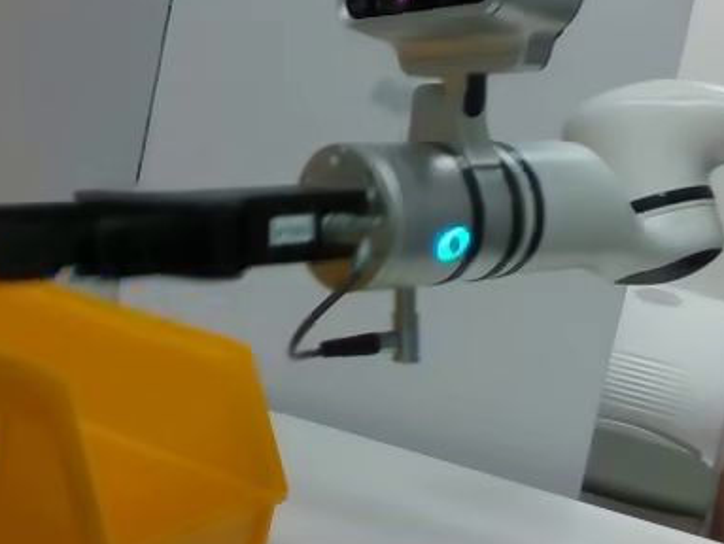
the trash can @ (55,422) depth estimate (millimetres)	411
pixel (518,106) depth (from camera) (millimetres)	901
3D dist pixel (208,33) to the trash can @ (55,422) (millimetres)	588
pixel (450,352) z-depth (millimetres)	932
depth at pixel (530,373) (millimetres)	923
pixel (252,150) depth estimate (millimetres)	946
